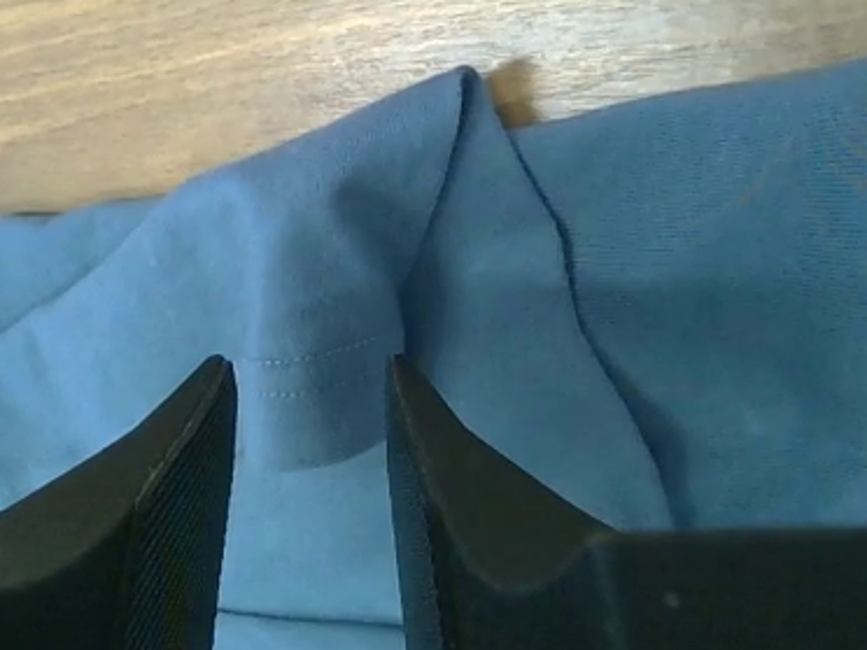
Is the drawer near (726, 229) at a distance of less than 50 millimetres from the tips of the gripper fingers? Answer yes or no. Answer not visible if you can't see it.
not visible
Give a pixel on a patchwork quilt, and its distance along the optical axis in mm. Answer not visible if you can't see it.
not visible
